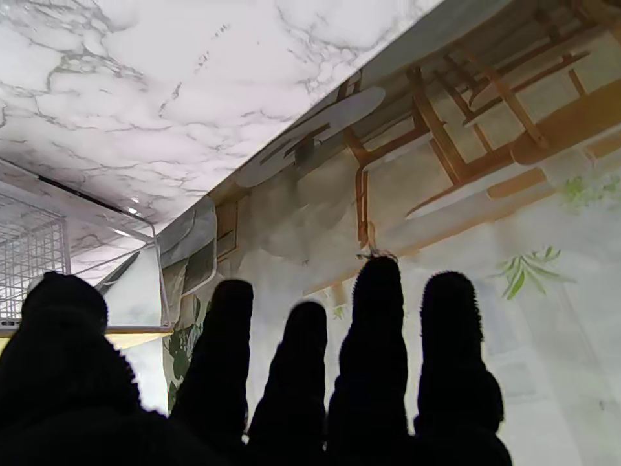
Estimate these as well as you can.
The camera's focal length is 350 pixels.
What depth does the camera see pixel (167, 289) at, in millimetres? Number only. 1024
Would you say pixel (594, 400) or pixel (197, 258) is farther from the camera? pixel (197, 258)
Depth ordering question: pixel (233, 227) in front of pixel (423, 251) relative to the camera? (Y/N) N.
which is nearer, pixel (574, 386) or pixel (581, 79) pixel (574, 386)
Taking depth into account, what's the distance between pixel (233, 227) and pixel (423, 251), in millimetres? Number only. 493
